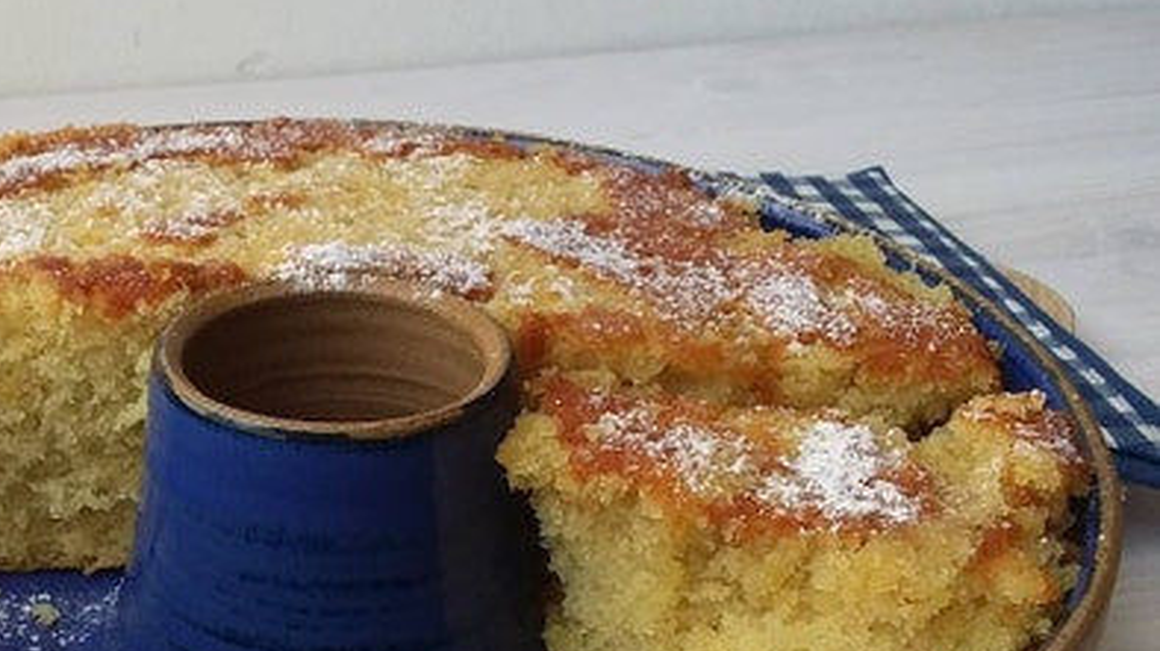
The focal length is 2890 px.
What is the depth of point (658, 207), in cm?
56.4
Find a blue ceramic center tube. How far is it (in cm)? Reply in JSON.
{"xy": [328, 534], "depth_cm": 48.3}
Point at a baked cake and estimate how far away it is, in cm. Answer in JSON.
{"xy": [607, 310], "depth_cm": 51.9}
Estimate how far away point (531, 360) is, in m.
0.517
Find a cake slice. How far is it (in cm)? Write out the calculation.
Pixel: (790, 569)
Opposite edges: (554, 564), (1073, 575)
Apparent span = sqrt((1073 - 554)^2 + (575 - 564)^2) = 519 px
Physical span ≈ 8.7 cm
Distance from the camera = focal length * physical span / apparent span = 2890 * 8.7 / 519 = 48.4 cm
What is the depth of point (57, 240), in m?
0.545
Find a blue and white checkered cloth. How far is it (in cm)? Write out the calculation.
Pixel: (1002, 290)
Opposite edges: (769, 172), (1158, 440)
Apparent span = sqrt((1158 - 769)^2 + (440 - 172)^2) = 472 px
Physical span ≈ 10.8 cm
Distance from the camera = focal length * physical span / apparent span = 2890 * 10.8 / 472 = 66.1 cm
